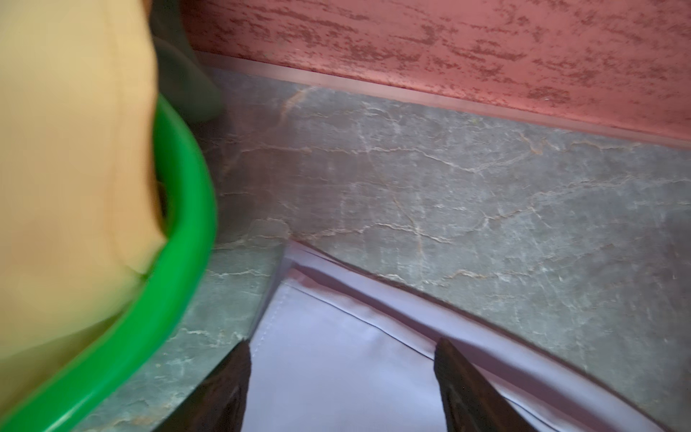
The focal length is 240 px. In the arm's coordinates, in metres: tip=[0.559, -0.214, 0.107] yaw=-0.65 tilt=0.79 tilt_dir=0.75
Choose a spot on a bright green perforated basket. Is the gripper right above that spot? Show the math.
Bright green perforated basket: at (99, 369)
Going straight down, the gripper lands at: (322, 325)
Error right in the picture ≈ -0.079 m
Error up in the picture ≈ -0.001 m
Picture right, in the arm's axes = (cos(yaw), sin(yaw)) = (cos(-0.65), sin(-0.65)) = (0.796, -0.605)
Picture up, in the arm's axes = (-sin(yaw), cos(yaw)) = (0.605, 0.796)
Move = error right × picture right + error up × picture up = -0.079 × (0.796, -0.605) + (-0.001) × (0.605, 0.796) = (-0.063, 0.047) m
New position = tip + move = (0.559, -0.214) + (-0.063, 0.047) = (0.496, -0.167) m
Distance to move = √((-0.063)² + 0.047²) = 0.079 m
Lined up (within 0.02 m)? 0.079 ≥ 0.02, so no
